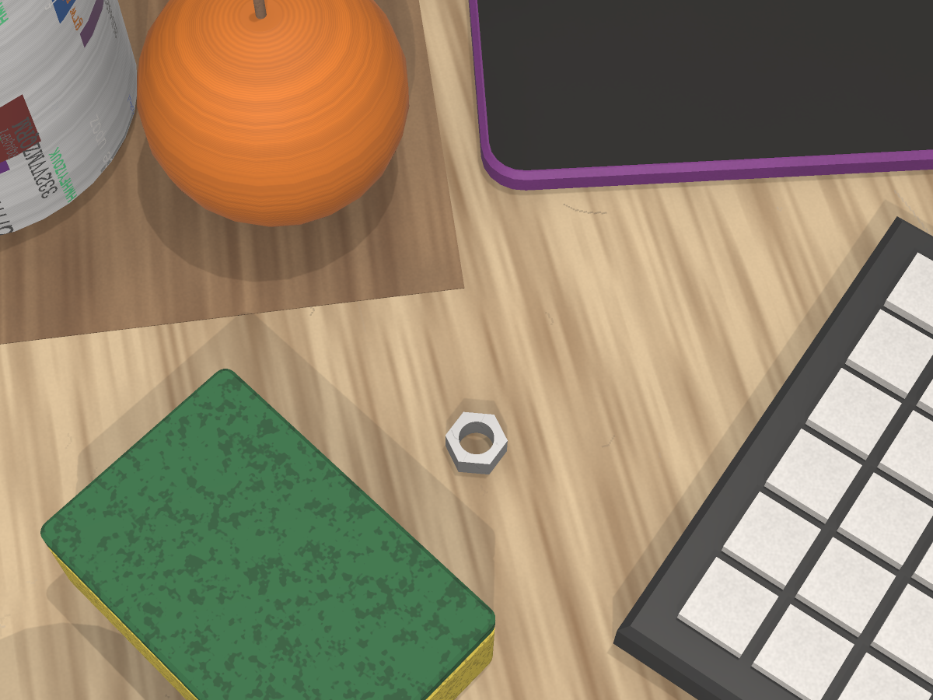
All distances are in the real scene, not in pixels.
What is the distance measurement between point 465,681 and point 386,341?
3.56 inches

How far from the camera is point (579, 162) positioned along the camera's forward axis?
0.426 meters

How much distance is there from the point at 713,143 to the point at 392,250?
8.7 cm

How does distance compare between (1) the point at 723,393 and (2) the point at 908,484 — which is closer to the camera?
(2) the point at 908,484

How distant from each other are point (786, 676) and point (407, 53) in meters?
0.196

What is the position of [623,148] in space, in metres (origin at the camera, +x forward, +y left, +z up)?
(0.428, -0.041, 0.052)

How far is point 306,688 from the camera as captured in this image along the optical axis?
1.124ft

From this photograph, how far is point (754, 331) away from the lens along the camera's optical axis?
0.415m

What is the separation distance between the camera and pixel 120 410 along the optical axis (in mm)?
404

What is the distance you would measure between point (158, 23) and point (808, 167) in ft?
0.550

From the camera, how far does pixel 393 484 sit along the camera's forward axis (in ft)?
1.300

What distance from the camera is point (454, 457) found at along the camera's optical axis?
0.395m

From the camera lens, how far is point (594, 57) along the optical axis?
1.447 ft

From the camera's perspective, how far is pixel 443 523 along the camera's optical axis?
39.2 cm

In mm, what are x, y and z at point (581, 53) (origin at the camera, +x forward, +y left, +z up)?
(442, -30, 79)

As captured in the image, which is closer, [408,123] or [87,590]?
[87,590]

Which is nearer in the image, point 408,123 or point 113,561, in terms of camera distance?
point 113,561

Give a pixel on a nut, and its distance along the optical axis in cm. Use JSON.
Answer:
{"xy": [476, 426], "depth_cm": 39.9}
